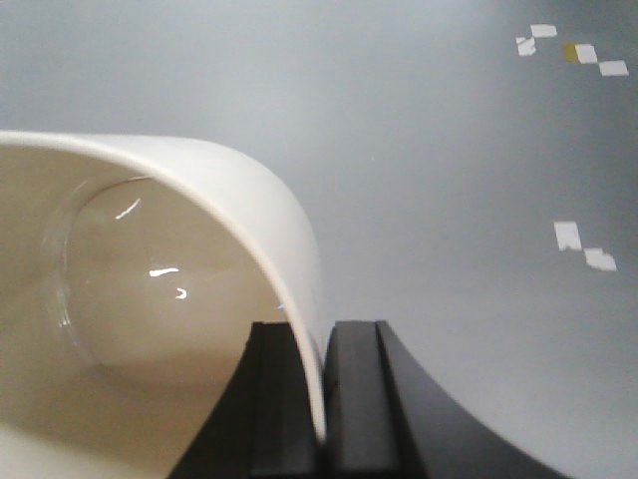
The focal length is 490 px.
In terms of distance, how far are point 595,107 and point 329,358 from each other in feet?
4.629

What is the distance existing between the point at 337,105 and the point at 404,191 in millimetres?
272

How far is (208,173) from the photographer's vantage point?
10.1 centimetres

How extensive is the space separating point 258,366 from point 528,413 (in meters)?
1.206

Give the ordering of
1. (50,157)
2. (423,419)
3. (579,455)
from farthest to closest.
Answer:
(579,455)
(50,157)
(423,419)

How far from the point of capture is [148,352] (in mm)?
179

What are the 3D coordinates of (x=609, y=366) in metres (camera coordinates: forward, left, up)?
(1.084, -0.635, -0.313)

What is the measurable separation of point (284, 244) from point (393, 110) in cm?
118.4

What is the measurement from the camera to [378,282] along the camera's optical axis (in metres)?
1.146

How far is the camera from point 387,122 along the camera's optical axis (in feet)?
4.058

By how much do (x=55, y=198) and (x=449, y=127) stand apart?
121.1cm

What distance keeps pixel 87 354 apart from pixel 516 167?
1.232 meters

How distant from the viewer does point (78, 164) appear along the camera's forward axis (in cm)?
14.2

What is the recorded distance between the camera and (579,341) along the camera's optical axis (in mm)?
1141

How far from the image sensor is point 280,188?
0.144 meters

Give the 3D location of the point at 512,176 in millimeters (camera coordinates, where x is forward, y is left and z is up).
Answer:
(1238, -485, 118)

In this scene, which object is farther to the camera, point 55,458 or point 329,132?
point 329,132

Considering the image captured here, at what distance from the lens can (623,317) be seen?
113.2 cm

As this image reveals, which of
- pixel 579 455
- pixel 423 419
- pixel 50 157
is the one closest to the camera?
pixel 423 419

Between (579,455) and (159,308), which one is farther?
(579,455)

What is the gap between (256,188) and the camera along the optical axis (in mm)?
118

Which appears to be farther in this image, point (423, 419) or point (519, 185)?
point (519, 185)

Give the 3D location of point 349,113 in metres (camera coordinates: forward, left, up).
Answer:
(1.231, -0.077, 0.274)
